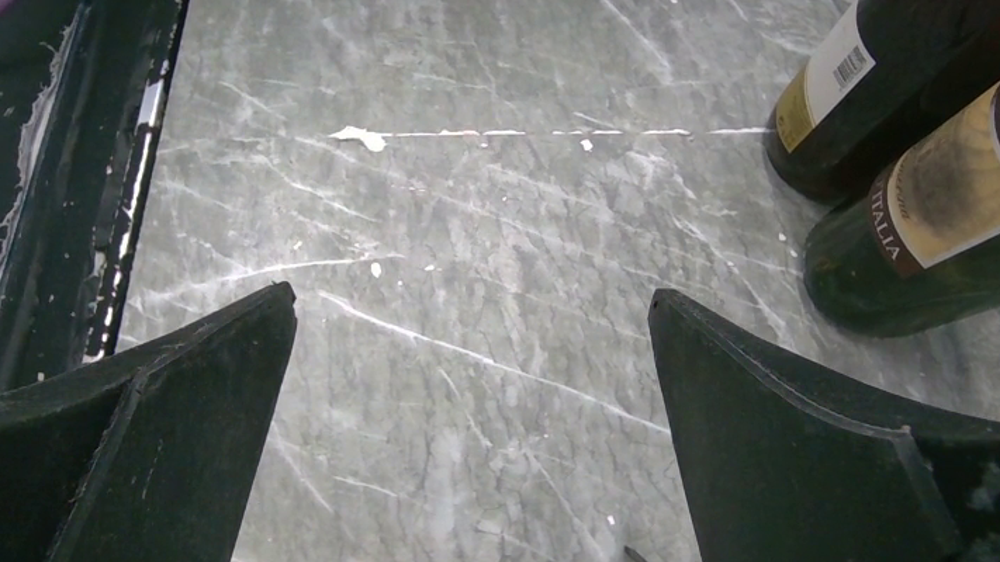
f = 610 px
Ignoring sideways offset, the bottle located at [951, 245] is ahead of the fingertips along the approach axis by 6.1 centimeters.
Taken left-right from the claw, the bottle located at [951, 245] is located 18.0 centimeters to the right.
